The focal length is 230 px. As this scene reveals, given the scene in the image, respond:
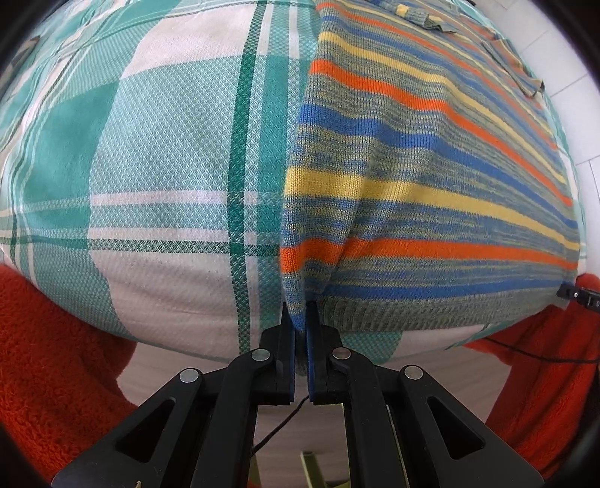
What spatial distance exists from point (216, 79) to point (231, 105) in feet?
0.065

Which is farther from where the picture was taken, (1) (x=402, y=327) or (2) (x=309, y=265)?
(1) (x=402, y=327)

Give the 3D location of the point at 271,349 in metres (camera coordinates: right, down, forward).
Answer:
(-0.010, 0.038, 0.082)

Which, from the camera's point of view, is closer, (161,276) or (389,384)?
(389,384)

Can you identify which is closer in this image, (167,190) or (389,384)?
(389,384)

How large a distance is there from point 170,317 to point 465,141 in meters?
0.202

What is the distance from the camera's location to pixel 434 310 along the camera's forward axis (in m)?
0.120

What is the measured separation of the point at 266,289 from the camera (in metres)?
0.103

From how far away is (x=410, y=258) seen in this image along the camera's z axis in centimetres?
10.9

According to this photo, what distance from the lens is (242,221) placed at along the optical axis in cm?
9.5

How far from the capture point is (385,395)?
6.3cm

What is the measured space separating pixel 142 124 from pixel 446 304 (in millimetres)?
199

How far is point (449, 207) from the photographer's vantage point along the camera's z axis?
0.106 meters

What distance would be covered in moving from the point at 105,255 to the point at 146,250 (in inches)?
1.17

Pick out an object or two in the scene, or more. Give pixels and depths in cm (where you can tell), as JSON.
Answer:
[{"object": "sleeve", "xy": [521, 71]}, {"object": "small knit sweater", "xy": [431, 180], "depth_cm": 10.2}]

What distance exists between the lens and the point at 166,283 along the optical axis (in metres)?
0.099

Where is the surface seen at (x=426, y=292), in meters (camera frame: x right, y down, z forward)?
(0.074, 0.024, 0.115)

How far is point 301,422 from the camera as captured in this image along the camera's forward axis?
59.1 centimetres
